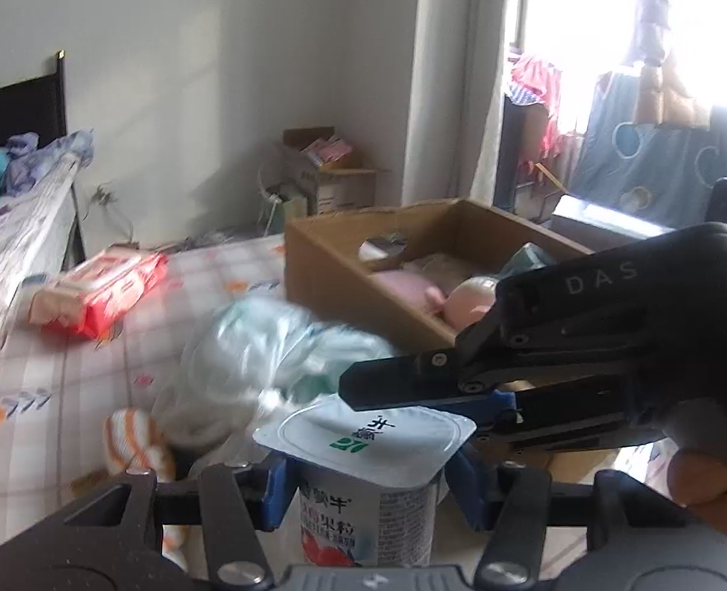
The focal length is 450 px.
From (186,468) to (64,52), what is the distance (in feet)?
6.305

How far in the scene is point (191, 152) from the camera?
1.857 meters

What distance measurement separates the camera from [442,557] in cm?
26.2

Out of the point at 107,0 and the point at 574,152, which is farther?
the point at 574,152

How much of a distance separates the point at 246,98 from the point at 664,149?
2.122 metres

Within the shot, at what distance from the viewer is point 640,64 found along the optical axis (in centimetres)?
147.1

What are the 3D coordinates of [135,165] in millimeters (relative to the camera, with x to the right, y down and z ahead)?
(-1011, -599, 1742)

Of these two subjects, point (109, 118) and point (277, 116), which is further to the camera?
point (277, 116)

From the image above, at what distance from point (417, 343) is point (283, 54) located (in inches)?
77.64

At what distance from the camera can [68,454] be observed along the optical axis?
30.9 cm

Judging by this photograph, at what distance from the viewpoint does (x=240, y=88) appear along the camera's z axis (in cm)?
183.7

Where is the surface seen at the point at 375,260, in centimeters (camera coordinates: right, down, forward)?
(1.5, -4.6, 58.7)

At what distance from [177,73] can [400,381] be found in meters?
2.005

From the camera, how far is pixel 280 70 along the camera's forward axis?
189.0cm

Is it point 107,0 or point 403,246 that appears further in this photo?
point 107,0

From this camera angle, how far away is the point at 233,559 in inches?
2.36

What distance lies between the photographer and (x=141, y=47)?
4.987 ft

